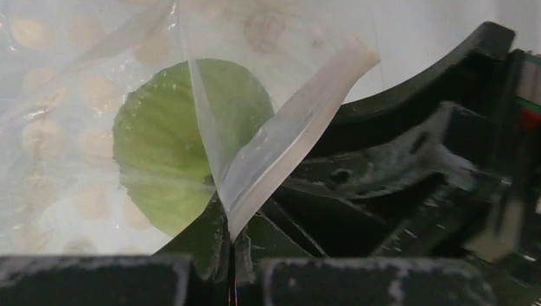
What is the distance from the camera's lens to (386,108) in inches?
5.52

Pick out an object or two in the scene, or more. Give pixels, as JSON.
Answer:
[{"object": "thin clear zipper strip", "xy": [293, 125]}]

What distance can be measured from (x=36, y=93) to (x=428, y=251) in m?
0.317

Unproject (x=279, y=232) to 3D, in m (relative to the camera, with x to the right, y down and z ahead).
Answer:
(0.002, 0.020, 0.095)

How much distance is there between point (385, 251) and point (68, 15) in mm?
312

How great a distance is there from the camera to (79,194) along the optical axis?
0.321 m

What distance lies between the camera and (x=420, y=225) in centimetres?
10.7

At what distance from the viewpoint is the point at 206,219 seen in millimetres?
102

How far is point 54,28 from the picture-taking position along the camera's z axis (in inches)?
11.72

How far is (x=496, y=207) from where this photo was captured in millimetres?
88

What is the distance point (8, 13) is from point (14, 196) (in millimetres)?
155

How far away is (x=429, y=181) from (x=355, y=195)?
0.101 feet

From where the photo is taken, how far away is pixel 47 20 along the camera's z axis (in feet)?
0.970

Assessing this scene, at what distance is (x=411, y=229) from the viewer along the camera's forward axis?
0.361 feet

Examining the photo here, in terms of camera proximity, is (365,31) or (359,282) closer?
(359,282)

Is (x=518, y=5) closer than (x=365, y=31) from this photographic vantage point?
No

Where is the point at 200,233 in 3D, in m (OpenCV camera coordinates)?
(-0.017, 0.020, 0.091)

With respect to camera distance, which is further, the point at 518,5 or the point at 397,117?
the point at 518,5
